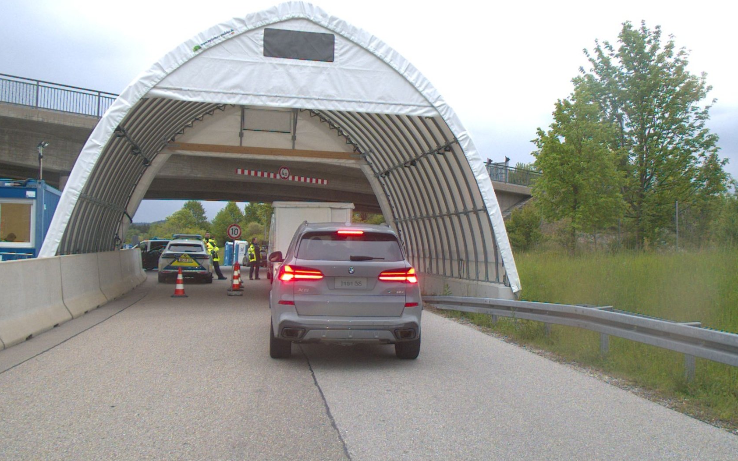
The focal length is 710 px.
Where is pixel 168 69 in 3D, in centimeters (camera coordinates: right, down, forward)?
(-436, -333, 1546)

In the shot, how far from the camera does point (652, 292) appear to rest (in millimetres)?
12586

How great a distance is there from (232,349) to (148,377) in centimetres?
206

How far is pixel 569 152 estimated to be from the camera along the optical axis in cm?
2662

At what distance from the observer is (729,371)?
27.0ft

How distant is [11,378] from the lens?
7840 millimetres

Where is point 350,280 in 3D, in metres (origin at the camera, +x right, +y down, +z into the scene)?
(-0.22, 0.58, 8.55)

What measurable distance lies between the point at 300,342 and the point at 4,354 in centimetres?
397

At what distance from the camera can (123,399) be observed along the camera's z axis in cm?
682

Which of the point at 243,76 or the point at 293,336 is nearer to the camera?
the point at 293,336

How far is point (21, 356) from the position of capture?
30.5 ft

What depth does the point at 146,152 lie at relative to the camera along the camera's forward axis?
22.4m

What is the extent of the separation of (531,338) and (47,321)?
8.08 meters

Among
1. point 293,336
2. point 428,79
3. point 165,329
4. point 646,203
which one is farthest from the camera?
point 646,203

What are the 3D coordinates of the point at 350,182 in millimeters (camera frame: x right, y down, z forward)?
(-1083, -2736, 42379)

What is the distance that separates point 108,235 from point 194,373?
15704mm

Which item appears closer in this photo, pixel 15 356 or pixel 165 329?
pixel 15 356

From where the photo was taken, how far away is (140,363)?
8730mm

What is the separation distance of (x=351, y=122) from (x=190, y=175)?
46.8ft

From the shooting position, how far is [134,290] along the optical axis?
69.5 feet

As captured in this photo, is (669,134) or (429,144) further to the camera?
(669,134)

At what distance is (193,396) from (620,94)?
94.9ft

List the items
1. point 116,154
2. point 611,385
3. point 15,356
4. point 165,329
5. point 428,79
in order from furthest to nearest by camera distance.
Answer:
point 116,154, point 428,79, point 165,329, point 15,356, point 611,385
